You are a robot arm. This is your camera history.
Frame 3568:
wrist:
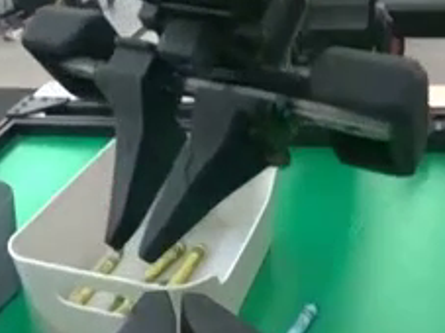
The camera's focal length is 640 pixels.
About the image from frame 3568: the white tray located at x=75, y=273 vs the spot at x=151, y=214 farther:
the white tray located at x=75, y=273
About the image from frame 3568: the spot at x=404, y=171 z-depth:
27.4 cm
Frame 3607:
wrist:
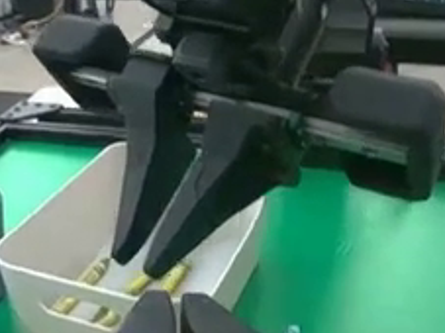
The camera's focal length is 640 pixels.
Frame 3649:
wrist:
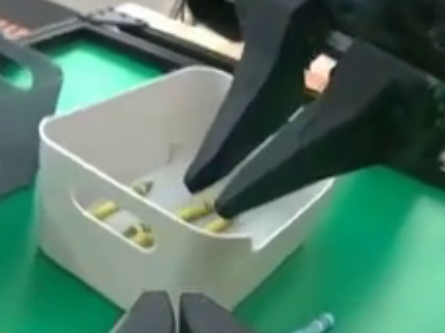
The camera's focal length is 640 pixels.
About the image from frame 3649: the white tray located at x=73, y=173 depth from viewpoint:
33.3 cm
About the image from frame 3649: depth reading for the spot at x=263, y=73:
24.8 cm
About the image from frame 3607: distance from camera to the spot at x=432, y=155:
24.5 cm
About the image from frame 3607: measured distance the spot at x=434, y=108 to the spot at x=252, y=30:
7.5 cm
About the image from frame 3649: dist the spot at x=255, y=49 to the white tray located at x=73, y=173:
13.2 cm
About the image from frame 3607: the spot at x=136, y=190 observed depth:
27.0 cm
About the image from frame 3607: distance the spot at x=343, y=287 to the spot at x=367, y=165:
22.8 cm
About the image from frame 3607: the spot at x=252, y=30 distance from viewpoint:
26.1 cm
